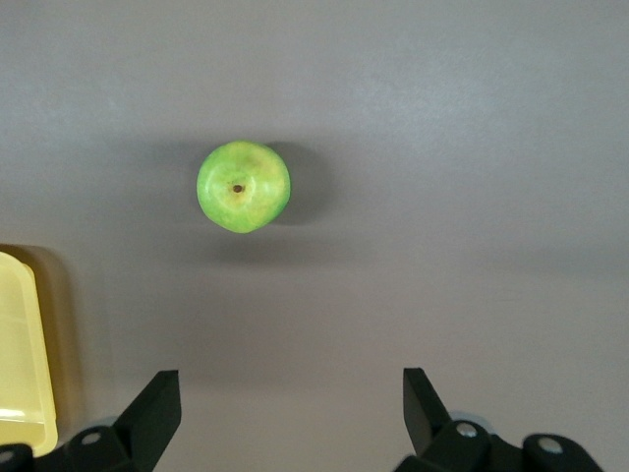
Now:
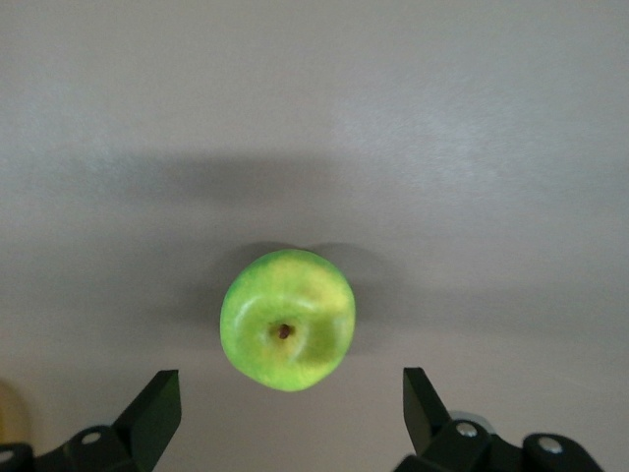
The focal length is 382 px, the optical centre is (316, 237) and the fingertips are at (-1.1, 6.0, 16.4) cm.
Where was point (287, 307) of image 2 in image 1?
[238, 170]
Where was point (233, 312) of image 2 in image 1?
[204, 175]
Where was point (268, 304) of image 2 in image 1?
[226, 168]
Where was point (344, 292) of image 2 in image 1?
[277, 163]
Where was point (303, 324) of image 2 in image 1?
[249, 182]
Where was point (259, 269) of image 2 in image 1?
[221, 148]
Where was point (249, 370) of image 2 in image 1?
[215, 214]
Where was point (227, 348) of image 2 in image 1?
[201, 200]
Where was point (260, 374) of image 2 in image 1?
[223, 216]
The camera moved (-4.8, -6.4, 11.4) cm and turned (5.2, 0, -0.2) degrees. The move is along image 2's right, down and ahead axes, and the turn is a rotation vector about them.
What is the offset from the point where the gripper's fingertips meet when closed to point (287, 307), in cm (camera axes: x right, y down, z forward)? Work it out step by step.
In image 1: (238, 170)
Lens distortion: small
Corrected for the turn = (238, 170) rotated by (-5.2, 0, 0.2) degrees = (239, 205)
Disparity in y = 205 − 307 = -102 px
Pixels from centre = 205 − 237 = -32 px
Depth = (focal length × move down − pixels from centre × move ahead) / disparity = (382 × (-6.4) − (-32) × 11.4) / (-102) = (-2444.8 − (-364.8)) / (-102) = -2080 / (-102) = 20.4 cm
Right of the camera = (x − centre x) × depth / focal length = (287 − 316) × 20.4 / 382 = -1.5 cm
Down from the camera = (y − centre y) × depth / focal length = (307 − 237) × 20.4 / 382 = 3.7 cm
From the fingertips = (right, down, depth) − fingertips = (-1.5, 3.7, 20.4) − (-1.1, 6.0, 16.4) = (-0.4, -2.3, 4.0) cm
Would closing now pinch that exact spot? no
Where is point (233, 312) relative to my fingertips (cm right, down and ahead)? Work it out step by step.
In image 1: (204, 175)
Lens distortion: small
Corrected for the turn = (204, 175) rotated by (-5.2, 0, 0.2) degrees = (205, 210)
Disparity in y = 210 − 312 = -102 px
Pixels from centre = 210 − 237 = -27 px
Depth = (focal length × move down − pixels from centre × move ahead) / disparity = (382 × (-6.4) − (-27) × 11.4) / (-102) = (-2444.8 − (-307.8)) / (-102) = -2137 / (-102) = 21.0 cm
Right of the camera = (x − centre x) × depth / focal length = (233 − 316) × 21.0 / 382 = -4.6 cm
Down from the camera = (y − centre y) × depth / focal length = (312 − 237) × 21.0 / 382 = 4.1 cm
From the fingertips = (right, down, depth) − fingertips = (-4.6, 4.1, 21.0) − (-1.1, 6.0, 16.4) = (-3.5, -1.9, 4.6) cm
Would closing now pinch that exact spot? no
